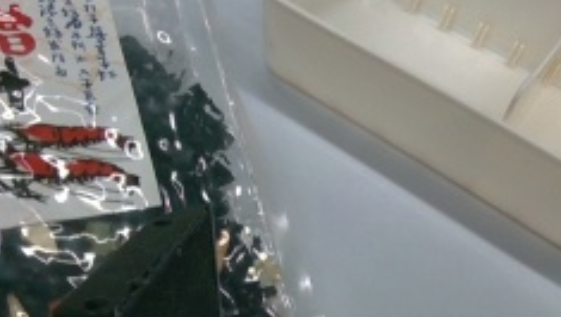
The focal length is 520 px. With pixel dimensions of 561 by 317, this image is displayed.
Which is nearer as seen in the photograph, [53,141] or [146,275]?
[146,275]

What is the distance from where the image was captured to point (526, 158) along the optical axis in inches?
7.71

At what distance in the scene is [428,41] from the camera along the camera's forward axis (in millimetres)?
322

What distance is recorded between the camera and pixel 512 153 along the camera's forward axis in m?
0.199

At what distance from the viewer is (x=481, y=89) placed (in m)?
0.295

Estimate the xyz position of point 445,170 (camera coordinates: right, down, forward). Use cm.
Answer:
(7.6, 0.5, 23.2)

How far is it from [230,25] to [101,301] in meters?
0.260

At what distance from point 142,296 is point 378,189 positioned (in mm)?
175

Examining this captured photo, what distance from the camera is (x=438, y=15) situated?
0.333 metres

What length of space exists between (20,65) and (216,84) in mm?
97

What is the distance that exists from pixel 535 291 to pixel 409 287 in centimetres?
5.6

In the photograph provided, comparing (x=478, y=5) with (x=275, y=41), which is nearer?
(x=275, y=41)

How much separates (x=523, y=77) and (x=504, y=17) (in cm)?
3.8

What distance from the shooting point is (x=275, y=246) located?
206mm

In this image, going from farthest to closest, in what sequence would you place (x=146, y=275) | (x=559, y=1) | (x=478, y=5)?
(x=478, y=5)
(x=559, y=1)
(x=146, y=275)

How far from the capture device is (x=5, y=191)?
17.1 cm

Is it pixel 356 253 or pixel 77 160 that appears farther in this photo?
pixel 356 253

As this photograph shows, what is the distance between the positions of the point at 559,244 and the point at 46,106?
0.207 m

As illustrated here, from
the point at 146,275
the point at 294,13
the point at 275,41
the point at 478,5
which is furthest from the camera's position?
the point at 478,5

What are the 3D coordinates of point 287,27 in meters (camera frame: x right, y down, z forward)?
(0.004, -0.060, 0.248)

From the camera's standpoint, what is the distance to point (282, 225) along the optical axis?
0.214 metres

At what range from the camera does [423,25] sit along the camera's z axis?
0.334m

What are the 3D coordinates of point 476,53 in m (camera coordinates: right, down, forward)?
(0.124, -0.067, 0.319)
